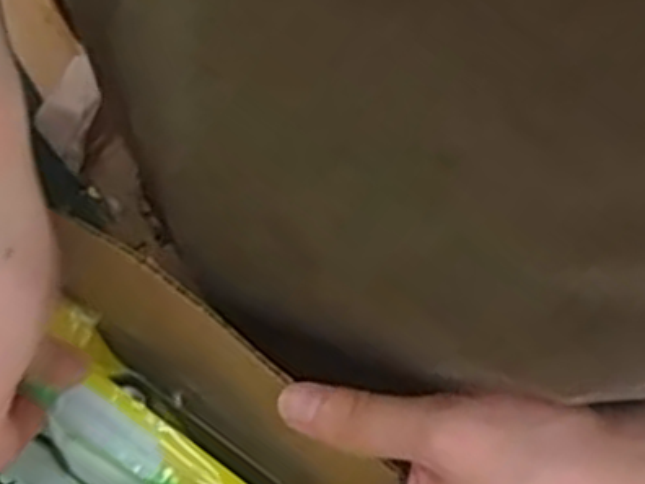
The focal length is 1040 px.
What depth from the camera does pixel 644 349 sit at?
0.807 feet

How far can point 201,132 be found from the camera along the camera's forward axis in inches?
11.33

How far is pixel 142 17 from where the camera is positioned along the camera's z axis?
270 millimetres

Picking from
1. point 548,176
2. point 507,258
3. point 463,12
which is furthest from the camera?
point 507,258

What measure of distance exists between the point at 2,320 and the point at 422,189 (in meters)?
0.147

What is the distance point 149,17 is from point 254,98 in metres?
0.038

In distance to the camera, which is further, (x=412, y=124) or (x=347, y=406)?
(x=347, y=406)

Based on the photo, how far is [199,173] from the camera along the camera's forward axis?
0.307 m

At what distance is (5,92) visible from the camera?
0.298 meters

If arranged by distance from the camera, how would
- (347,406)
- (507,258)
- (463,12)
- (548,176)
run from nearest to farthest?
(463,12) < (548,176) < (507,258) < (347,406)

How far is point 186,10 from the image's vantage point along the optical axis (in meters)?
0.251

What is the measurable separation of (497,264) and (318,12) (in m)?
0.075

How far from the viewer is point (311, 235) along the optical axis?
0.937ft

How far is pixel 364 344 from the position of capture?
32.5 centimetres

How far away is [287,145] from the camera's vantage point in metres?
0.261

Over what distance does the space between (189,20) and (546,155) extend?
0.093 metres

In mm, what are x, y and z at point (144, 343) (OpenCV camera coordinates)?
(-73, 41, 425)

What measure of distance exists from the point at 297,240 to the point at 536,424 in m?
0.095

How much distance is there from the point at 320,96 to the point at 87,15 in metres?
0.101

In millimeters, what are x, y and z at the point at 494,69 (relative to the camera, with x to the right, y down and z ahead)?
(33, -33, 204)

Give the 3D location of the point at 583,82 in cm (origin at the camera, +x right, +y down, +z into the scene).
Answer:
(4.7, -2.9, 19.1)

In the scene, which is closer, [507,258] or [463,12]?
[463,12]
